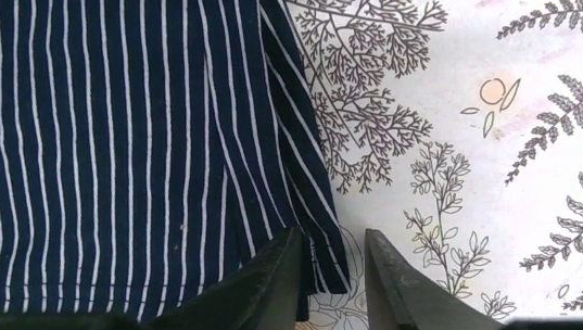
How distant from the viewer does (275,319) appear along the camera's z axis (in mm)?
91

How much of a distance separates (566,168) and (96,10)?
15.0cm

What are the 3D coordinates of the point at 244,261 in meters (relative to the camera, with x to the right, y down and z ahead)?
(-0.015, 0.032, 0.155)

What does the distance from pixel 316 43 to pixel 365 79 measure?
18mm

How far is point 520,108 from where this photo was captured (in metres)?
0.132

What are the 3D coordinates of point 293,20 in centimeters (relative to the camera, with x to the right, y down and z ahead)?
(0.1, -4.4, 14.3)

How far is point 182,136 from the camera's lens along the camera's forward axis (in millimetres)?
152

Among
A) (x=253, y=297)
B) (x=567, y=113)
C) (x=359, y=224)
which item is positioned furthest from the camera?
(x=359, y=224)

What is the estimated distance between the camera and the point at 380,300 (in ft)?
0.314

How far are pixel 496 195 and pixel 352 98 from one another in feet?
0.177

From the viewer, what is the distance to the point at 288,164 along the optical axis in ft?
0.482

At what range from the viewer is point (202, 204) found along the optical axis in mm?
155

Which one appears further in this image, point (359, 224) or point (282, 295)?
point (359, 224)

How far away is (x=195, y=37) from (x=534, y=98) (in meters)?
0.102

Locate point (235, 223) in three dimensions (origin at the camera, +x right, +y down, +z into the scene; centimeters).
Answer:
(-1.8, 1.9, 15.3)

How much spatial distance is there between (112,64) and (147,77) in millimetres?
11

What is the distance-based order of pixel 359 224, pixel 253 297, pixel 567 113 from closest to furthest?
pixel 253 297 → pixel 567 113 → pixel 359 224

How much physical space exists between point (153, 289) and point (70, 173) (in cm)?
4.7

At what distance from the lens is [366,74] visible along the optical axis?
141 mm

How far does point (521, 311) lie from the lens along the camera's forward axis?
0.144 m

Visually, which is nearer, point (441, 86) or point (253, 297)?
point (253, 297)

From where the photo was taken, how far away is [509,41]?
0.129m
